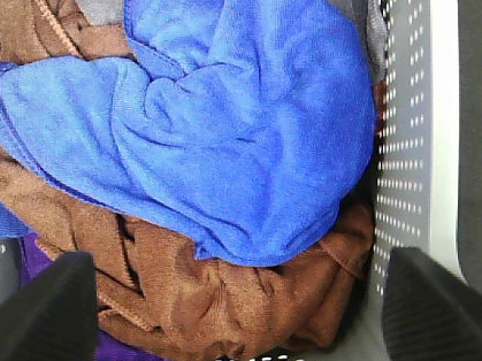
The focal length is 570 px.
**Question:** What about the blue cloth near <231, 140>, within 20 inches of the jaw tips? (Y/N)
**Answer:** Y

**Question:** In 3D, how far are the fingertips from the brown cloth near <180, 307>? Round it. Tell me briefly.
**Answer:** The brown cloth near <180, 307> is located 9 inches from the end effector's fingertips.

